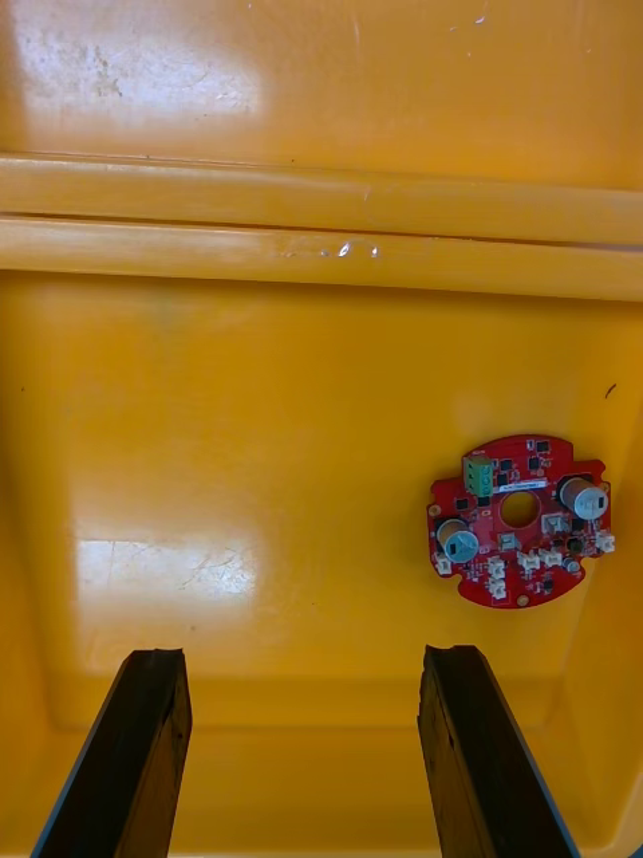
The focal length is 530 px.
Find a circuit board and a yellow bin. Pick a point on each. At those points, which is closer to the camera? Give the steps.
Circuit board: at (516, 519), depth ~ 26.3 cm
Yellow bin: at (204, 385), depth ~ 23.6 cm
Compare the depths: 23.6 < 26.3
Closer to the camera: yellow bin
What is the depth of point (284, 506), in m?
0.260
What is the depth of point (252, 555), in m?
0.270
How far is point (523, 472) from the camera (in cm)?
25.3
